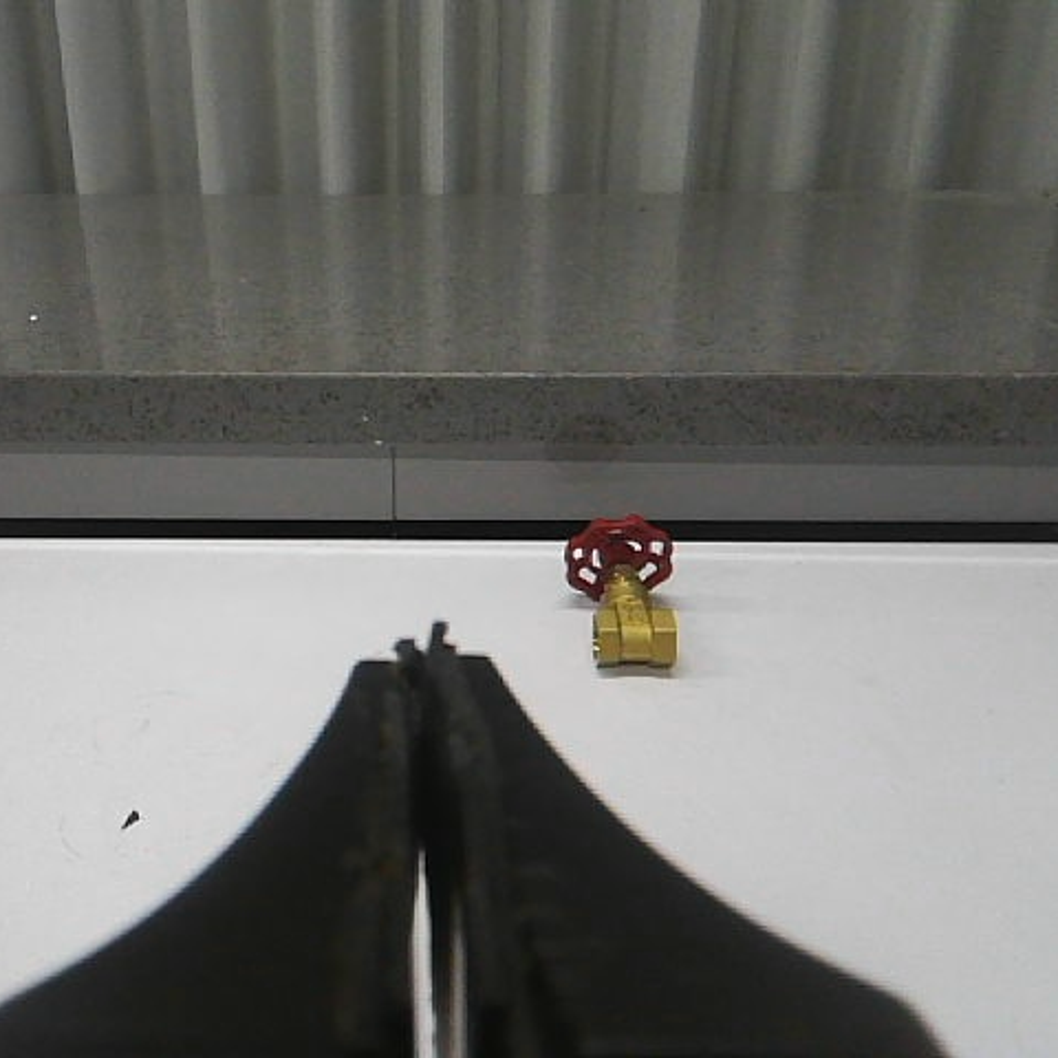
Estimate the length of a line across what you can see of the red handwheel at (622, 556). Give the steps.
Real size ≈ 5.0 cm
Edge pixels: (565, 561), (670, 553)
Size in the image = √((670 - 565)² + (561 - 553)²) = 105 px
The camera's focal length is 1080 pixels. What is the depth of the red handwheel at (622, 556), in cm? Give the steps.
Depth = focal length × real size / size in the image = 1080 × 5.0 / 105 = 51.4 cm
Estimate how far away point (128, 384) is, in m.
0.578
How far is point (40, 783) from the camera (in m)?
0.418
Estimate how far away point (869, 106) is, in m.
1.082
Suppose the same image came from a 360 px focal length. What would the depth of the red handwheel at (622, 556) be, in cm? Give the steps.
Depth = focal length × real size / size in the image = 360 × 5.0 / 105 = 17.1 cm
